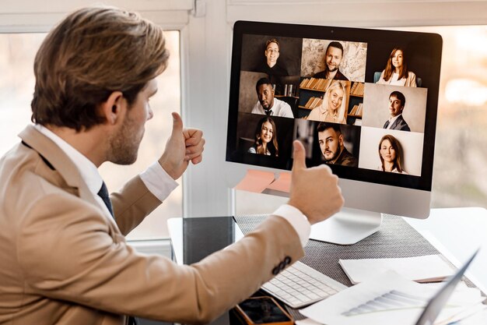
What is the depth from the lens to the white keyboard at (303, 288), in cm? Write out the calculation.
Edges: (261, 288), (346, 286)
True size parallel to the image plane ≈ 17.6 cm
Size in pixels = √((346 − 261)² + (288 − 286)²) = 85 px
Focal length ≈ 670 px
Distance from the camera = focal length × true size ÷ size in pixels = 670 × 17.6 ÷ 85 = 138.7 cm
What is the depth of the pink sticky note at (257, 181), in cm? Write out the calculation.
Edges: (235, 188), (274, 174)
True size parallel to the image plane ≈ 10.5 cm
Size in pixels = √((274 − 235)² + (188 − 174)²) = 41 px
Distance from the camera = focal length × true size ÷ size in pixels = 670 × 10.5 ÷ 41 = 171.6 cm
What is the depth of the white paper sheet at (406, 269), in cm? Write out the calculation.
Edges: (344, 272), (454, 267)
True size parallel to the image plane ≈ 24.3 cm
Size in pixels = √((454 − 344)² + (272 − 267)²) = 110 px
Distance from the camera = focal length × true size ÷ size in pixels = 670 × 24.3 ÷ 110 = 148.0 cm
